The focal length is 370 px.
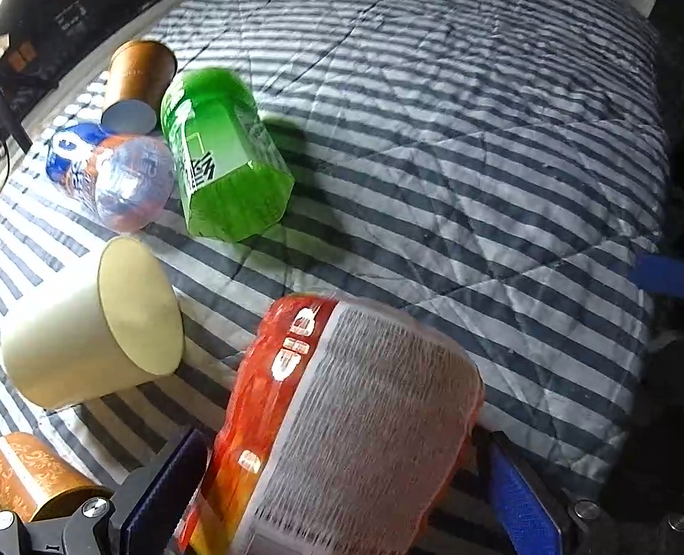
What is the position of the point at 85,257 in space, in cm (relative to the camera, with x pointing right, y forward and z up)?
(-12.2, 14.6, 1.4)

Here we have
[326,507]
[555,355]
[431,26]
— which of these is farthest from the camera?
[431,26]

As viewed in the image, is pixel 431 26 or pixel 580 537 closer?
pixel 580 537

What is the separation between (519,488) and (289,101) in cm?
29.1

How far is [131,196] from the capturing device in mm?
203

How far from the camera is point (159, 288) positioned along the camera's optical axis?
0.619ft

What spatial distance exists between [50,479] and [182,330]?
11.4 centimetres

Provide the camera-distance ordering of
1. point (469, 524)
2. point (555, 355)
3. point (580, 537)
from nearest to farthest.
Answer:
point (580, 537)
point (469, 524)
point (555, 355)

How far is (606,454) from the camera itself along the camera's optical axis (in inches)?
5.43

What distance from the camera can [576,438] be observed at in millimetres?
144

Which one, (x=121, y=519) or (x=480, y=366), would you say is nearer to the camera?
(x=121, y=519)

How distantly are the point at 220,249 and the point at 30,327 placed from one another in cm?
12.1

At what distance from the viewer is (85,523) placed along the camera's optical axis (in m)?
0.055

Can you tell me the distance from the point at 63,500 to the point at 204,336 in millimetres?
118

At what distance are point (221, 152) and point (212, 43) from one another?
0.296 metres

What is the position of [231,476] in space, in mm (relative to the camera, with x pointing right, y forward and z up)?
(-32, 89, -55)

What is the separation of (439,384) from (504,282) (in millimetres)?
110

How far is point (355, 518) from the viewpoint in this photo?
8.1cm

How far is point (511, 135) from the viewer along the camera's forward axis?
22.9 centimetres

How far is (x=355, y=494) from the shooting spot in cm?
8.3

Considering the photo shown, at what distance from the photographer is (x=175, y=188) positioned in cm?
24.8

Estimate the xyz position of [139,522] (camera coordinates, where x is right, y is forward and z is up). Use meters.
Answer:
(-0.048, 0.063, -0.055)
